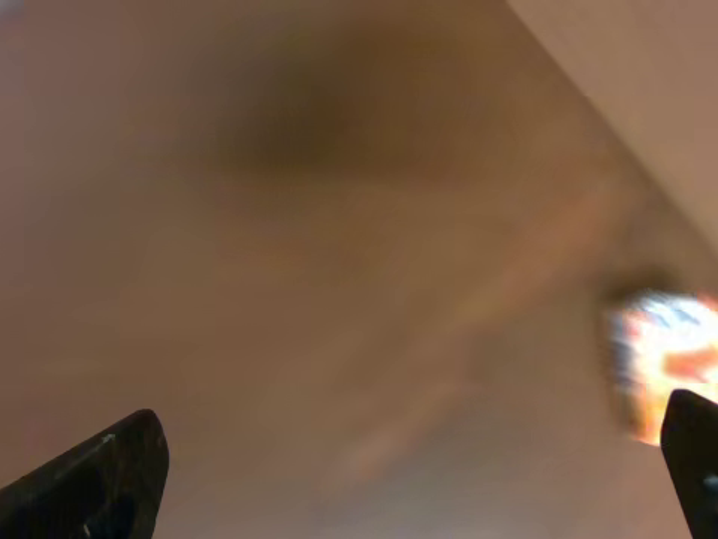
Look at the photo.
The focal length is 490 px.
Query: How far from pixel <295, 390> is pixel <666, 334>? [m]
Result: 0.220 metres
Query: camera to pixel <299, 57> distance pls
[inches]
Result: 11.6 inches
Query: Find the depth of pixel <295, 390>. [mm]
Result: 260 millimetres
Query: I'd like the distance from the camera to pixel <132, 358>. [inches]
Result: 10.2 inches
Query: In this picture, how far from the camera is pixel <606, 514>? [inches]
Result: 10.0 inches
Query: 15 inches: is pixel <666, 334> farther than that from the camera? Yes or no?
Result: No
